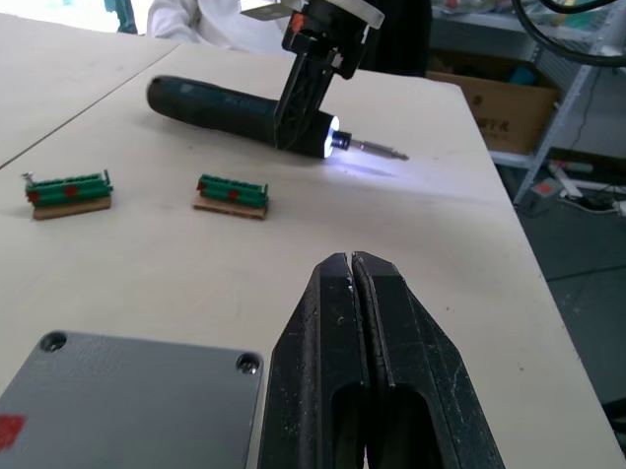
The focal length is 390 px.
Prompt: Is the lid at column 124, row 401 less than 20 cm away from where the picture was taken? (yes/no)
Response: yes

Prompt: What distance separates the lid at column 124, row 401 from the point at column 362, row 156 in cm? Roughly is fine.
Response: 29

Prompt: Of the two, the point at column 98, row 282 and the point at column 247, row 12, which one is farther back?
Response: point at column 247, row 12

